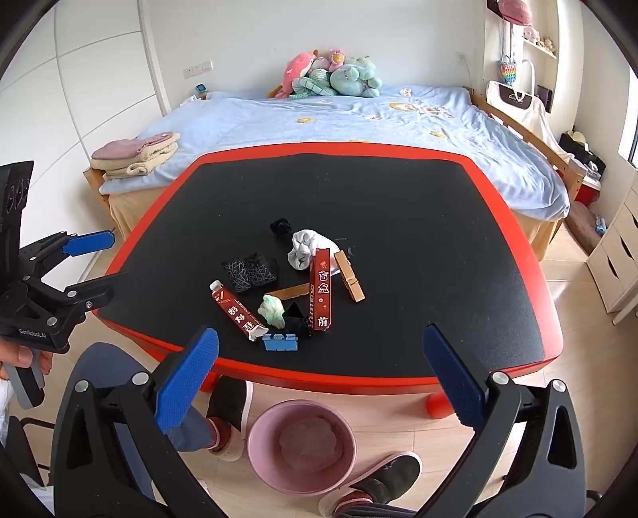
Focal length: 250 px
Assess if the spot at pixel (392, 290) is at a larger distance from the camera than the spot at pixel (331, 92).
Answer: no
Assess if the spot at pixel (259, 189) is at a larger distance from the camera than the spot at pixel (172, 417).
Answer: yes
Assess if the spot at pixel (455, 214) is at a larger distance from the camera than the spot at pixel (212, 176).
Answer: no
